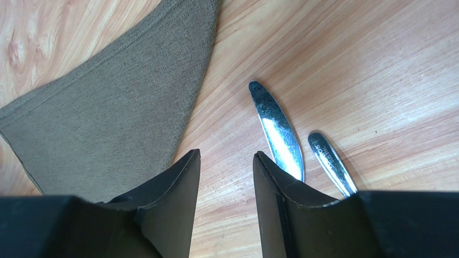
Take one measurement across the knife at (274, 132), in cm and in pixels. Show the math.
Real size ≈ 2.0 cm
Endpoints: (265, 136), (291, 127)
Size in the image = √((291 − 265)² + (136 − 127)²) = 28 px
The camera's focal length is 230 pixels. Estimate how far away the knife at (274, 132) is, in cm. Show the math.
Depth = focal length × real size ÷ size in the image = 230 × 2.0 ÷ 28 = 16.4 cm
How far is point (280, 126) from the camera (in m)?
0.169
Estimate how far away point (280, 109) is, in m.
0.165
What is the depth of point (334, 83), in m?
0.145
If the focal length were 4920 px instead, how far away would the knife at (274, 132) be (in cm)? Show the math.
Depth = focal length × real size ÷ size in the image = 4920 × 2.0 ÷ 28 = 351.4 cm
